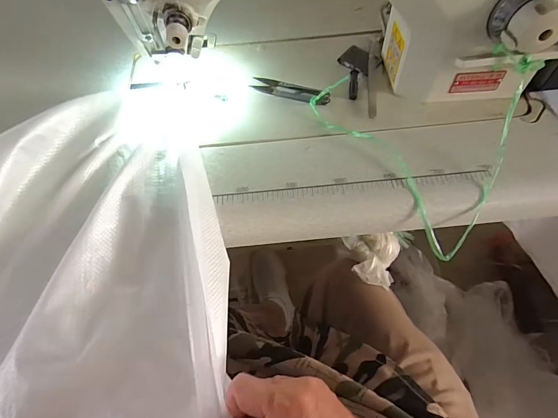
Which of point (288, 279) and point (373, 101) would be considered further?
point (288, 279)

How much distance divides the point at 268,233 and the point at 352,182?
0.100 m

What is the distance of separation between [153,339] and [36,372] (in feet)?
0.270

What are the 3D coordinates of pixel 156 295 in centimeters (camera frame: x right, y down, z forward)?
(-10.1, 7.1, 29.7)

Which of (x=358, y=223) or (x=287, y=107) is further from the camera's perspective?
(x=287, y=107)

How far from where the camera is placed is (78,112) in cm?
36.3

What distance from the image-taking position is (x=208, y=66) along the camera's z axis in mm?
453

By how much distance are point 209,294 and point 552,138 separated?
39.1 centimetres

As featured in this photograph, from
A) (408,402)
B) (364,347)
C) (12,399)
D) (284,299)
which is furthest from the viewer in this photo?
(284,299)

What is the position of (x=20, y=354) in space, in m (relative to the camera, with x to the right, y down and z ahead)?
(-0.190, 0.107, 0.266)

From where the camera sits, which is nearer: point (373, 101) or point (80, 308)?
point (80, 308)

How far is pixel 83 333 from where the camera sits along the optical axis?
0.278 metres

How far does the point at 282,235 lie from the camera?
358 millimetres

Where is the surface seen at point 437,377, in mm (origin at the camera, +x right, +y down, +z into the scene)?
(184, 195, 418)

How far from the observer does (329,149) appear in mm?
386

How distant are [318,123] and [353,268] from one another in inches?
8.90

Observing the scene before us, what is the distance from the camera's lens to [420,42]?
1.187 ft

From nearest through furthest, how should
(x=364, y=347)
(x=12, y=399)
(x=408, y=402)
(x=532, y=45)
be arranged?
(x=12, y=399) → (x=532, y=45) → (x=408, y=402) → (x=364, y=347)

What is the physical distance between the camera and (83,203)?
33.8cm

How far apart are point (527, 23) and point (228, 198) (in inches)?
12.13

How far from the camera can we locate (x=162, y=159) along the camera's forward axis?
14.48 inches

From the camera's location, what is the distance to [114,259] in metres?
0.309

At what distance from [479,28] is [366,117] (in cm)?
13.1
